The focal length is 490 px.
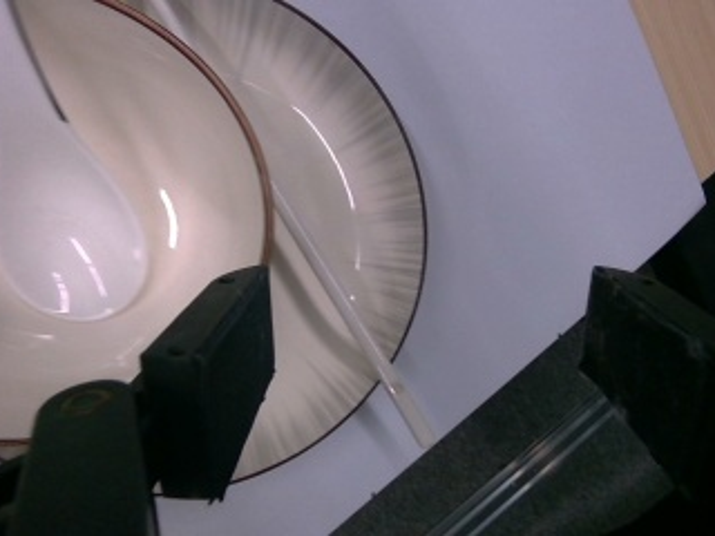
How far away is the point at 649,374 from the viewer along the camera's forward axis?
0.078 m

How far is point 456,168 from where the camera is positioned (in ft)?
0.740

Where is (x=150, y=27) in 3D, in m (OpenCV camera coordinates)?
(-0.050, -0.059, 0.121)

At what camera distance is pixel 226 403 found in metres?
0.078

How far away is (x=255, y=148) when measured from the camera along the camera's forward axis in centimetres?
13.0

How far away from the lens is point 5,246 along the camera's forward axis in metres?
0.160

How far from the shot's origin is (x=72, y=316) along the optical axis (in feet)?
0.562

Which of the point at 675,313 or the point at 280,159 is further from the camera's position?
the point at 280,159

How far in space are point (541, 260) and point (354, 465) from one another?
13.6 cm

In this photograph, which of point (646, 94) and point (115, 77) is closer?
point (115, 77)

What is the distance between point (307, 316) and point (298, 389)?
31 millimetres

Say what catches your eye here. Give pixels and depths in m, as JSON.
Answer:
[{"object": "chopstick", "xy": [345, 313], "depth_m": 0.204}]

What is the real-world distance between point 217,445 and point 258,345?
0.021 metres

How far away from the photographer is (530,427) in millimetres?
1045

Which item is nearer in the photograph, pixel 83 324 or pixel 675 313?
pixel 675 313

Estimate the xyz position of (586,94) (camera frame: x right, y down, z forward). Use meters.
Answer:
(0.116, -0.088, 0.239)

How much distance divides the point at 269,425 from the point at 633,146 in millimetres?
229

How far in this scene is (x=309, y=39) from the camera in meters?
0.176
